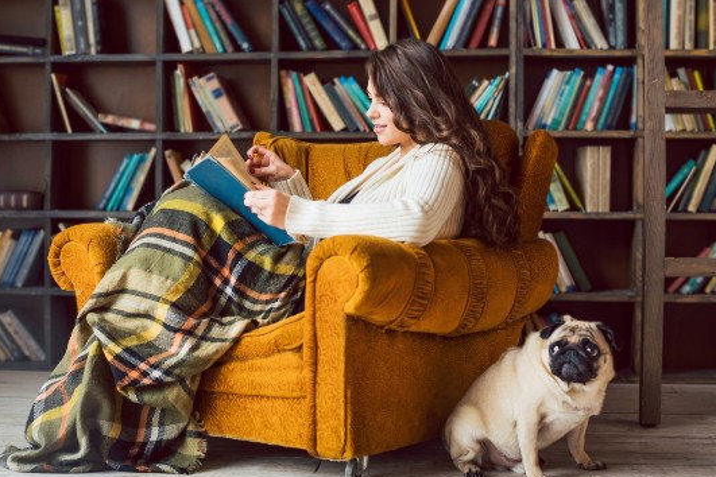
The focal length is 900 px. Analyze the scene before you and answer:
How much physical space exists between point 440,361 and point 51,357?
1917 mm

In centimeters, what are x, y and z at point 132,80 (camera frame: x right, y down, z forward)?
(-93, -65, 371)

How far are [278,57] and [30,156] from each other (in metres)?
1.18

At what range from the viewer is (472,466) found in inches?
81.8

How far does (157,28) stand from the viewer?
3499 millimetres

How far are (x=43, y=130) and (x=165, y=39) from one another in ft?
2.15

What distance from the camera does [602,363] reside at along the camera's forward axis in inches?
77.4

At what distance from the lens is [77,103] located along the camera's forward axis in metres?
3.54

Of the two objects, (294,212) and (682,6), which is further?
(682,6)

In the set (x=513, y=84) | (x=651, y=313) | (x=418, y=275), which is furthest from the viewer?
(x=513, y=84)

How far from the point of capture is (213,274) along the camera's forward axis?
2.15 m

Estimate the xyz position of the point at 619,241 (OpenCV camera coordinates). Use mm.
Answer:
(1032, 13, 3541)

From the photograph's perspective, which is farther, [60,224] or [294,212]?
[60,224]

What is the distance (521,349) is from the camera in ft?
6.82

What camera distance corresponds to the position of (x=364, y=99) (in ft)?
11.2

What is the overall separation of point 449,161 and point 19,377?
2.01 meters

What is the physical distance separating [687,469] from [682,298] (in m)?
1.24

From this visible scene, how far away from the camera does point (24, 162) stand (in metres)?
3.77

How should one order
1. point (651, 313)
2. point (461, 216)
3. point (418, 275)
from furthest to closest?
point (651, 313)
point (461, 216)
point (418, 275)

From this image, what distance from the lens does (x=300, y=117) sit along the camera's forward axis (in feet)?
11.3

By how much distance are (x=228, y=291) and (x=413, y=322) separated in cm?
48

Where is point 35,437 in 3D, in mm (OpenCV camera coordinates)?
(-754, 465, 2119)

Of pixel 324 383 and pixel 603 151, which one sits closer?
pixel 324 383
